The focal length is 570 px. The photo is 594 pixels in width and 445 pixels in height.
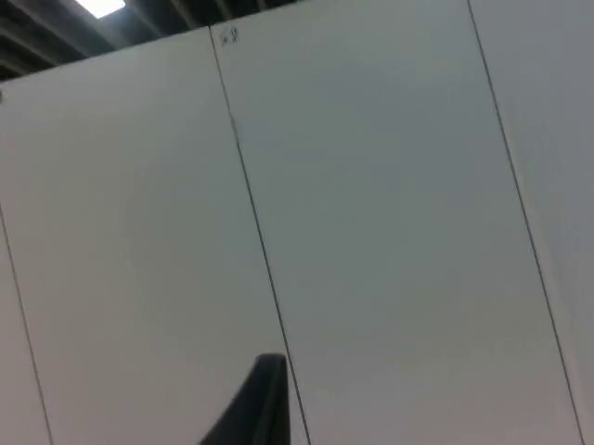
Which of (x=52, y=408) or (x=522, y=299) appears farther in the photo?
(x=52, y=408)

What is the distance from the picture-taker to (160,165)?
82.5 cm

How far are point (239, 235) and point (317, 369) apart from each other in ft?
0.703

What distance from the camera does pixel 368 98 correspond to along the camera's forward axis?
29.65 inches

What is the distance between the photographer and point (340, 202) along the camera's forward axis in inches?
30.04

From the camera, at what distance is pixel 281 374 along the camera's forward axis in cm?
10.7

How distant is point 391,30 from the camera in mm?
747

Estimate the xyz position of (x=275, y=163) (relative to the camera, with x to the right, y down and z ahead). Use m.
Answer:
(-0.035, -0.096, 0.783)

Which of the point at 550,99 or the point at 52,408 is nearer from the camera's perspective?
the point at 550,99

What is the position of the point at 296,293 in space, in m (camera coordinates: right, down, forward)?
(-0.005, 0.083, 0.778)

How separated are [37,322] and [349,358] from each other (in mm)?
476

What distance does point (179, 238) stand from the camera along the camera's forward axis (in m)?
0.822

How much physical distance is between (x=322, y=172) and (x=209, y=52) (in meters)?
0.236

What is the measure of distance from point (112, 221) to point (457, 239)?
1.614 ft

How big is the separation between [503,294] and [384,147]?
0.787ft

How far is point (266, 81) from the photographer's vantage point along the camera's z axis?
78.3 cm

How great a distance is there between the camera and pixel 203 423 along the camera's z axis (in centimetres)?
81.1

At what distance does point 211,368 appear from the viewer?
0.810m

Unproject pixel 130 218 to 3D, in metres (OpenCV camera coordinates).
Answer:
(-0.250, -0.021, 0.839)

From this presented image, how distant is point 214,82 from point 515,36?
398 mm
